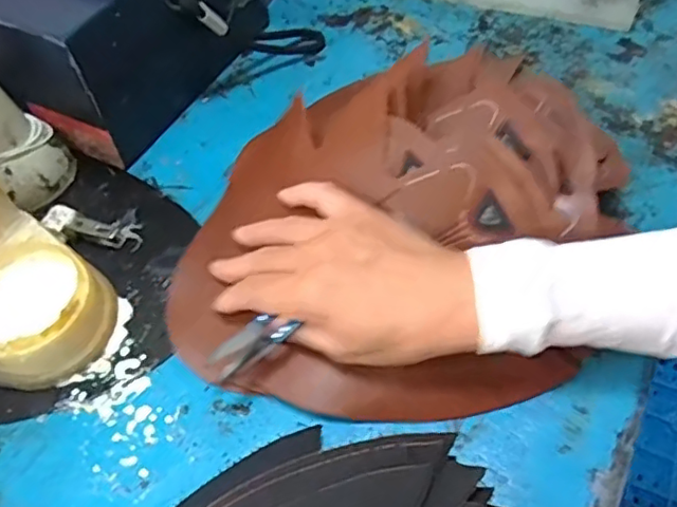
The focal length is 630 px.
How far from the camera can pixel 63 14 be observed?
15.43 inches

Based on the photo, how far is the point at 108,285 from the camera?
0.40 meters

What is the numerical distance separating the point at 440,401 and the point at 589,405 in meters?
0.08

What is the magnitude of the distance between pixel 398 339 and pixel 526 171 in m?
0.13

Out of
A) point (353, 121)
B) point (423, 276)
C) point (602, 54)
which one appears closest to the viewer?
point (423, 276)

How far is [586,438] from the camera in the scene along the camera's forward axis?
1.121 feet

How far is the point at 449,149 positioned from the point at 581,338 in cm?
13.1

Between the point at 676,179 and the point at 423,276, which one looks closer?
the point at 423,276

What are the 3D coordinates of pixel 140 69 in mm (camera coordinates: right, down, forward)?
(-138, -129, 445)

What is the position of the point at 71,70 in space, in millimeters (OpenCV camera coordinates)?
(-166, -114, 398)

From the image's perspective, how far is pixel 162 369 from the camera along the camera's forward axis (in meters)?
0.38

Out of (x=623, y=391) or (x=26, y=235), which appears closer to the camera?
(x=623, y=391)

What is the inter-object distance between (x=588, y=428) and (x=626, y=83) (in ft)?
0.98

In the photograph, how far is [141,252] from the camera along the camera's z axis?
0.43m

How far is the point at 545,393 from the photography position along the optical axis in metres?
0.35

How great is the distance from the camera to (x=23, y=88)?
1.487 feet

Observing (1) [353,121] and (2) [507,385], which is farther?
(1) [353,121]

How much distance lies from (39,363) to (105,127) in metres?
0.17

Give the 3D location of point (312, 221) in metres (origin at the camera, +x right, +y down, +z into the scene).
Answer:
(-0.015, -0.019, 0.371)

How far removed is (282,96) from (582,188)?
0.26 metres

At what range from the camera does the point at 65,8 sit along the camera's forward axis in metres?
0.39

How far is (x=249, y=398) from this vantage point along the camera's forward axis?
366 mm

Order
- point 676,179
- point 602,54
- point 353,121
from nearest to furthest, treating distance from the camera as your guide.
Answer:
point 353,121 → point 676,179 → point 602,54
